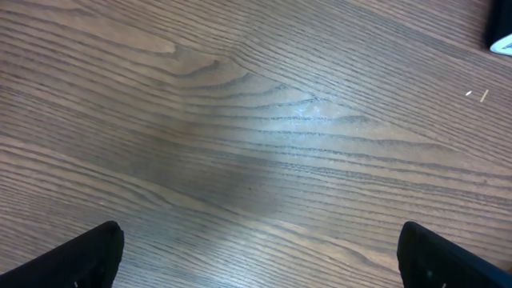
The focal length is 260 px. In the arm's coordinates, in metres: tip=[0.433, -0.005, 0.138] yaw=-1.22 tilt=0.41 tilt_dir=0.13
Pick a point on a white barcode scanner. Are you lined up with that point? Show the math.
White barcode scanner: pixel (498, 34)
Spot straight below the gripper: (241, 172)
Offset right in the picture ≈ 0.231 m
Offset up in the picture ≈ 0.127 m
Picture right, in the arm's axes = (cos(yaw), sin(yaw)) = (cos(-1.22), sin(-1.22)) = (0.344, -0.939)
Picture up, in the arm's axes = (-sin(yaw), cos(yaw)) = (0.939, 0.344)
Move = offset right * picture right + offset up * picture up = 0.231 * (0.344, -0.939) + 0.127 * (0.939, 0.344) = (0.199, -0.173) m
New position = tip + move = (0.433, -0.005) + (0.199, -0.173) = (0.632, -0.178) m
Distance to move = sqrt(0.199^2 + (-0.173)^2) = 0.264 m
Lined up (within 0.02 m)? 0.264 >= 0.02, so no
